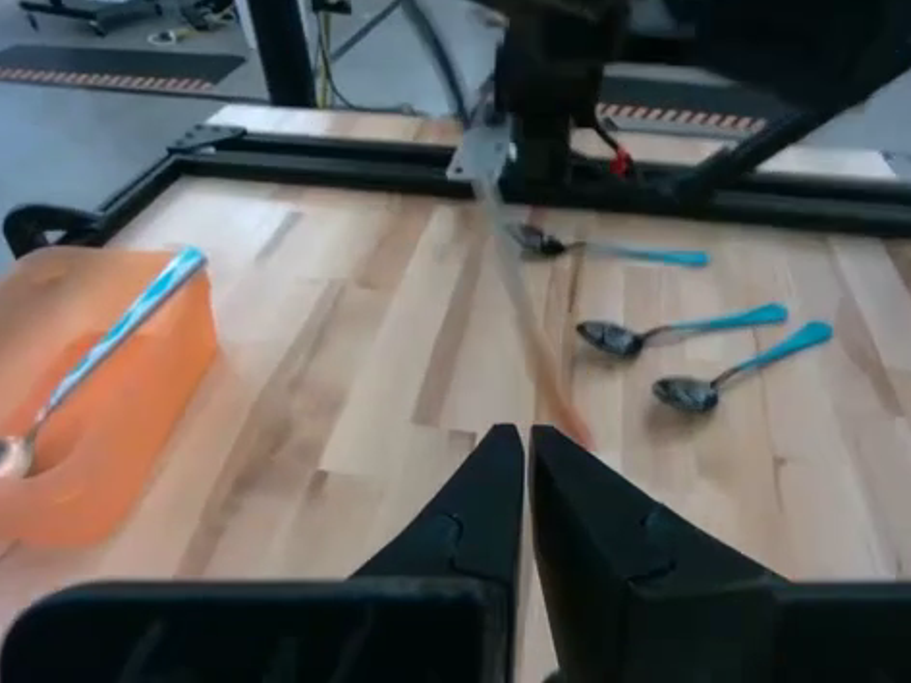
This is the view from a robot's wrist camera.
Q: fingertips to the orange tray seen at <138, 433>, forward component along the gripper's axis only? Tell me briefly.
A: Looks like 8.7 inches.
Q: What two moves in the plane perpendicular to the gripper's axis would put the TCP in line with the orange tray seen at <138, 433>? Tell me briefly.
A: Go 7.9 inches to the left and 4.6 inches down.
